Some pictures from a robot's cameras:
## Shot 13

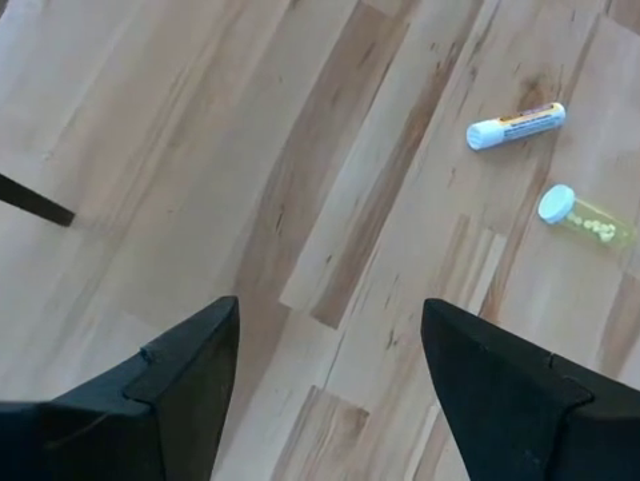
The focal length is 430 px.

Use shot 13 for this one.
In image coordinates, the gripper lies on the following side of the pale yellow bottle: left.
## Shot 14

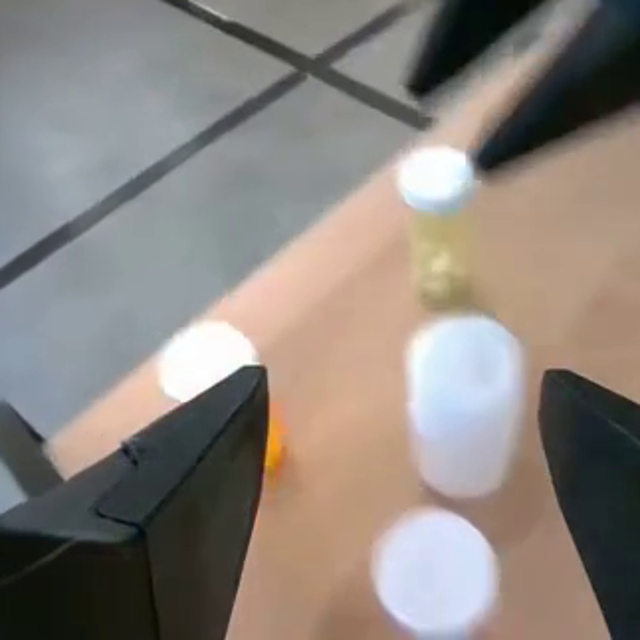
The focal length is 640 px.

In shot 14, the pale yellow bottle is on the right.
